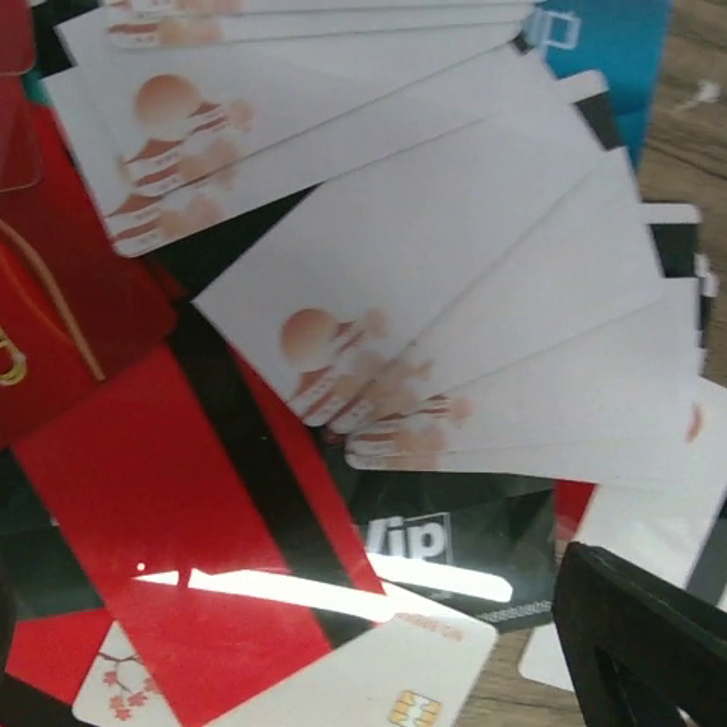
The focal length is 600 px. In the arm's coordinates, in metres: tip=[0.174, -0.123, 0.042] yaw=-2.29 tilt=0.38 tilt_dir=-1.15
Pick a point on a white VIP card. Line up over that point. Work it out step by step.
White VIP card: pixel (134, 31)
Spot straight below the gripper: (258, 516)
Error right in the image ≈ -0.023 m
Error up in the image ≈ 0.097 m
Image right, in the arm's axes = (cos(yaw), sin(yaw)) = (cos(-2.29), sin(-2.29)) = (-0.659, -0.752)
Image up, in the arm's axes = (-sin(yaw), cos(yaw)) = (0.752, -0.659)
Move = error right × image right + error up × image up = -0.023 × (-0.659, -0.752) + 0.097 × (0.752, -0.659) = (0.088, -0.047) m
Target = tip + move = (0.174, -0.123) + (0.088, -0.047) = (0.262, -0.170) m
Distance to move = √(0.088² + (-0.047)²) = 0.100 m
Lined up before the move (within 0.02 m)? 0.100 ≥ 0.02, so no
